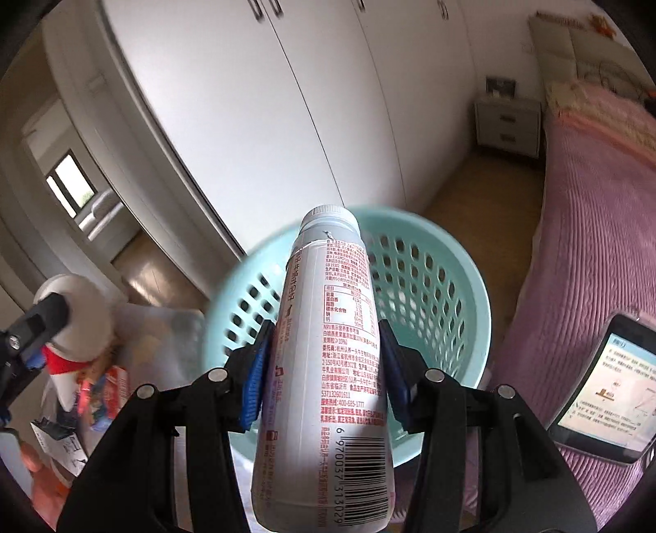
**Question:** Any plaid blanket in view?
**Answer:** no

**Question:** At which pixel can you see the nightstand, and how far away, in cm?
**Answer:** (509,122), 108.2 cm

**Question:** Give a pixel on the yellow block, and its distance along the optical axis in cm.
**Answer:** yellow block not visible

